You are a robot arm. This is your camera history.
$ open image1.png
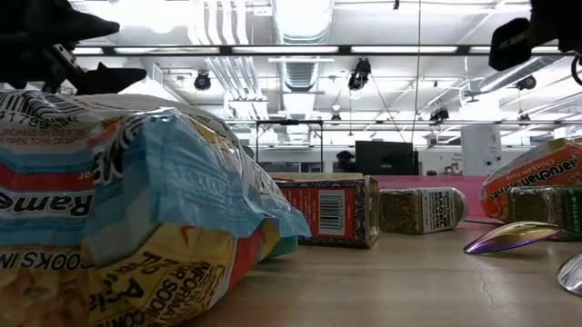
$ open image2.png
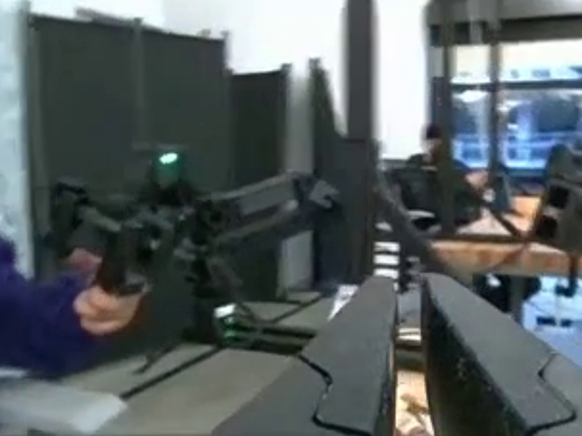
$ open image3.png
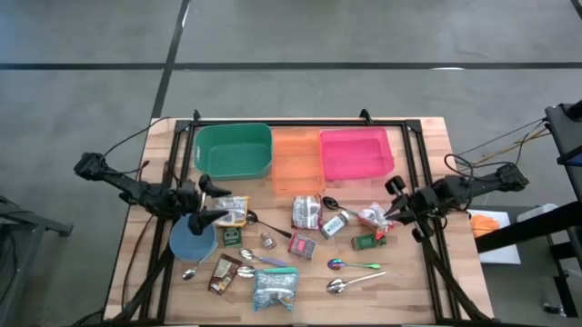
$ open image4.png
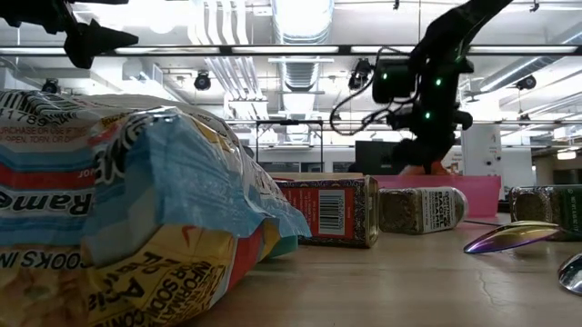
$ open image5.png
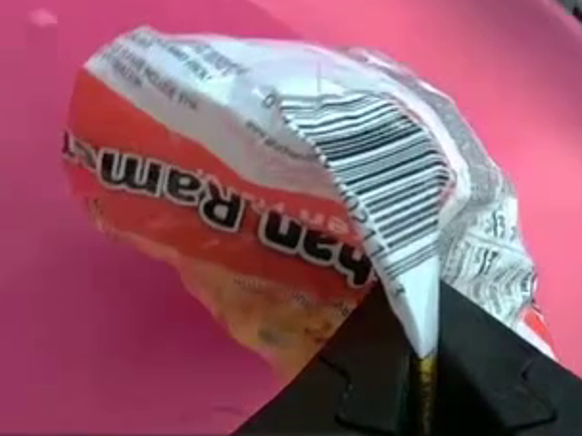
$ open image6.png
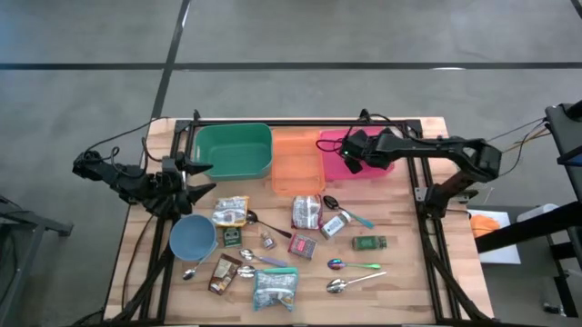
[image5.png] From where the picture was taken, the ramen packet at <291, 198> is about 0.09 m away.
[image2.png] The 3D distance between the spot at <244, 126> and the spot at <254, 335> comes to 2.72 m.
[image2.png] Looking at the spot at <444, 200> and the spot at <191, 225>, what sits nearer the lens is the spot at <191, 225>.
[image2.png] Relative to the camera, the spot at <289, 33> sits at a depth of 3.88 m.
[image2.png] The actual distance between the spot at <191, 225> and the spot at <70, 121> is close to 2.24 m.
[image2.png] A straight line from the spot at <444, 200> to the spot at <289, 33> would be 2.14 m long.
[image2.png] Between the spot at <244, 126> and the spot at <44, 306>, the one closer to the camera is the spot at <44, 306>.
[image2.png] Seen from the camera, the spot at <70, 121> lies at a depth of 2.97 m.
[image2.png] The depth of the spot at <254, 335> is 0.95 m.
